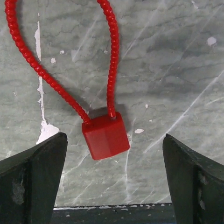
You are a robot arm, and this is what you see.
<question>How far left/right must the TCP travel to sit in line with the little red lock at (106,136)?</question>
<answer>left: 0.7 cm</answer>
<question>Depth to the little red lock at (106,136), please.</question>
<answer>15.9 cm</answer>
